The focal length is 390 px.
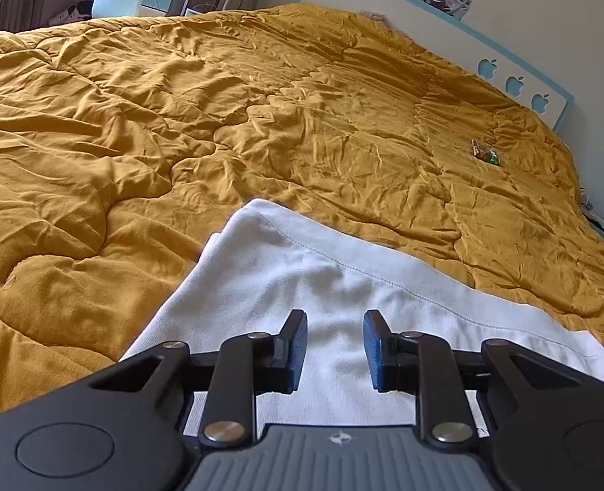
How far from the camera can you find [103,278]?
209 mm

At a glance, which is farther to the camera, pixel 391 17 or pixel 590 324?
pixel 391 17

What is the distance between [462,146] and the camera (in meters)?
1.119

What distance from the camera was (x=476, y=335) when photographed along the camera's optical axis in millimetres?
309

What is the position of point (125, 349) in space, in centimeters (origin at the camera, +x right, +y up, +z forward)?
(-8.8, -5.2, 17.4)

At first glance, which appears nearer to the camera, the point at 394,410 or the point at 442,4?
the point at 394,410

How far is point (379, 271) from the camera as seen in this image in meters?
0.327

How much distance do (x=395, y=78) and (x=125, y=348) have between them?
1445 mm

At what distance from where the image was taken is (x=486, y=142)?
1317mm

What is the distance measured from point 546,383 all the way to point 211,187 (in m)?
0.336

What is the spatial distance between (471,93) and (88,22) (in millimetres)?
1441

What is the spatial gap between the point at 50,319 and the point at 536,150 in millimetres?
1703

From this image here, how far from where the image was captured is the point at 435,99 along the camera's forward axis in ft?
4.607

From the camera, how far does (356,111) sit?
0.843m

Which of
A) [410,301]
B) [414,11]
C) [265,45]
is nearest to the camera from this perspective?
[410,301]

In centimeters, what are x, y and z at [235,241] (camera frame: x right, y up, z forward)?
(-4.6, 0.2, 26.9)

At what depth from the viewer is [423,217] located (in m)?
0.502

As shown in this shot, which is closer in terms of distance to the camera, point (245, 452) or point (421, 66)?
point (245, 452)

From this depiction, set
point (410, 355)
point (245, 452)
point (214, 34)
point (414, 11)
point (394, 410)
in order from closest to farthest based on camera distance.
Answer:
point (245, 452), point (410, 355), point (394, 410), point (214, 34), point (414, 11)

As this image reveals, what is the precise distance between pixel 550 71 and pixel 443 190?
160.6 cm

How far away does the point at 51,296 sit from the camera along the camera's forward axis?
16.8 centimetres

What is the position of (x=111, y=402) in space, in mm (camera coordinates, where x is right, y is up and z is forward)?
(-39, -32, 68)

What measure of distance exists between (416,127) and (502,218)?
49.5 centimetres
